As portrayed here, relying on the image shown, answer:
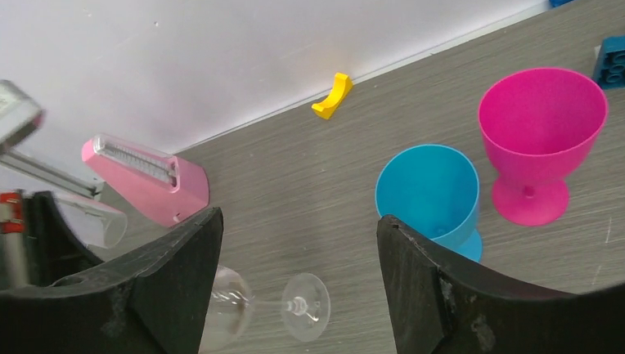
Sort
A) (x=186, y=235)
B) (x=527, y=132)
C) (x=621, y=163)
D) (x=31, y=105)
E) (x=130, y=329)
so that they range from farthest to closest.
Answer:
(x=621, y=163) > (x=527, y=132) > (x=31, y=105) > (x=186, y=235) > (x=130, y=329)

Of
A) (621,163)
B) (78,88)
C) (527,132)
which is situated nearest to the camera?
(527,132)

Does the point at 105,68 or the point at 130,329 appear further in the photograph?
the point at 105,68

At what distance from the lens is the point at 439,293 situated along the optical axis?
3.22 inches

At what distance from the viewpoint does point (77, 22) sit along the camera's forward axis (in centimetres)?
49.5

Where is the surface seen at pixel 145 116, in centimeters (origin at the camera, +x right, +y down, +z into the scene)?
(-31.8, -11.5, 66.3)

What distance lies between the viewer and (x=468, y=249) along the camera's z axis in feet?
1.312

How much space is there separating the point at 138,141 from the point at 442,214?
0.618 meters

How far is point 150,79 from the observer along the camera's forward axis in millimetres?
592

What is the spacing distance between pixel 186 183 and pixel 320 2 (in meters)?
0.359

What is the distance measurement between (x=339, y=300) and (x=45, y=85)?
1.948 feet

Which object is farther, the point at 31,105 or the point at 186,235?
the point at 31,105

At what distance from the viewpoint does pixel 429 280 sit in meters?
0.088

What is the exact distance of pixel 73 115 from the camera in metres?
0.647

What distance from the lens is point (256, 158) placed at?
625mm

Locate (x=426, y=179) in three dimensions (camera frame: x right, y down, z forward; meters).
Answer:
(0.109, 0.002, 0.340)

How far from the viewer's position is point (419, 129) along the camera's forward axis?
505 millimetres

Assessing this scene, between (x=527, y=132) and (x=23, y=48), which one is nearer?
(x=527, y=132)

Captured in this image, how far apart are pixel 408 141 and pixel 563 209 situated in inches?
7.91

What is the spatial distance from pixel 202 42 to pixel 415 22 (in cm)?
32.5

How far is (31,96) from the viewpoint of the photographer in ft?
1.967

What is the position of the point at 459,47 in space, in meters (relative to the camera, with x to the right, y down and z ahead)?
(0.221, -0.196, 0.538)

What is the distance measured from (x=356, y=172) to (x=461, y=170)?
0.745 feet
